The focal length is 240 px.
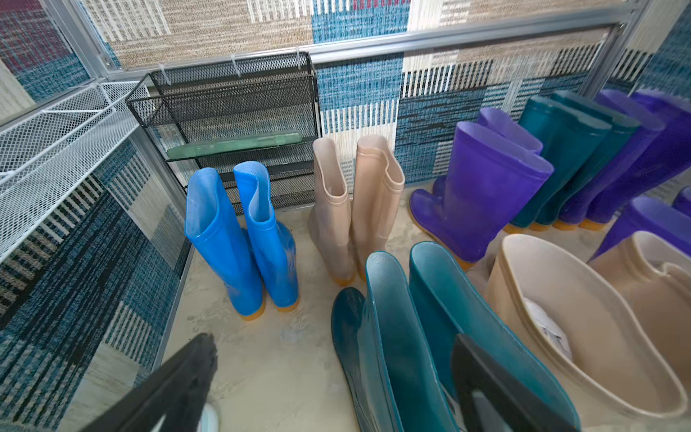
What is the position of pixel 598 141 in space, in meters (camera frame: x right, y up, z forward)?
(0.482, 0.116, 0.439)

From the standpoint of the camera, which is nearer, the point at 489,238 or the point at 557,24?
the point at 489,238

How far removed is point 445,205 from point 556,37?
20.24 inches

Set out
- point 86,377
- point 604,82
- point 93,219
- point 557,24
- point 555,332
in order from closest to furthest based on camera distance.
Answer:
1. point 555,332
2. point 86,377
3. point 93,219
4. point 557,24
5. point 604,82

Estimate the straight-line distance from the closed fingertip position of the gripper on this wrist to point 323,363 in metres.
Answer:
0.40

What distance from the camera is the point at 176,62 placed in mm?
460

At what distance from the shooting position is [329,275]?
566 mm

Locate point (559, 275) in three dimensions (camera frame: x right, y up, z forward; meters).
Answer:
(0.244, -0.066, 0.260)

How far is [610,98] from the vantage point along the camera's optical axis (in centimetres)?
48.9

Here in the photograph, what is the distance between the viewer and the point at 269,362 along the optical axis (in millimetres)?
447

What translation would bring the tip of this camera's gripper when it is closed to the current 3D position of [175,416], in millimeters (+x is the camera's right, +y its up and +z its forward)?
(-51, -12, -18)

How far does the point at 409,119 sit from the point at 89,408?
83.3 centimetres

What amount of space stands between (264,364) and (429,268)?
1.181ft

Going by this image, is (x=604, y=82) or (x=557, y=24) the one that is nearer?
(x=557, y=24)

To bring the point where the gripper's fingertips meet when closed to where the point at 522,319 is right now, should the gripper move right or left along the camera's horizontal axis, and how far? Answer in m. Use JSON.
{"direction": "right", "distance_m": 0.171}

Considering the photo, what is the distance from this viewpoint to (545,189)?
1.725 ft

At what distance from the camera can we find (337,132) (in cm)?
64.7

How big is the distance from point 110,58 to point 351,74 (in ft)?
1.54

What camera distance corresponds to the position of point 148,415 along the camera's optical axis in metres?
0.06

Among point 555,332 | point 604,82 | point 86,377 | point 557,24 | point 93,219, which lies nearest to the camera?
point 555,332

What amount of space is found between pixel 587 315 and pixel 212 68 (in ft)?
2.10

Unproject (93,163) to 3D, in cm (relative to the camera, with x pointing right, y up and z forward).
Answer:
(-32.5, 5.8, 32.5)

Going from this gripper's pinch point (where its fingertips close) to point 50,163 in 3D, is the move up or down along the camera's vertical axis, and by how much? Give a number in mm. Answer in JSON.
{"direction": "up", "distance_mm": 108}

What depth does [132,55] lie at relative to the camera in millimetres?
449

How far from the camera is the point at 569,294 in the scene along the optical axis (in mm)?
255

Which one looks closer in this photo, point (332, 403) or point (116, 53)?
point (332, 403)

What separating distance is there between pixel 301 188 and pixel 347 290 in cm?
31.5
